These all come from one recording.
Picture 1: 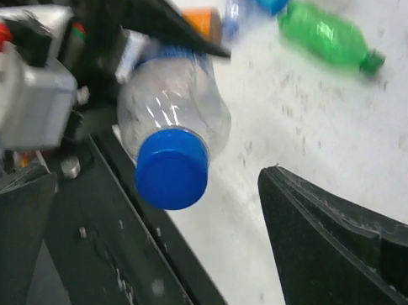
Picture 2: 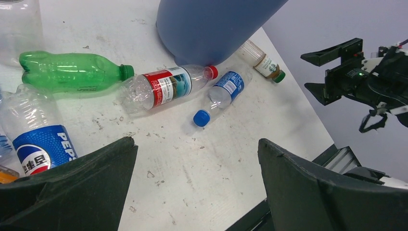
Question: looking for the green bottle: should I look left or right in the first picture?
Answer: right

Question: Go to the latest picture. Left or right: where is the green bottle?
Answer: left

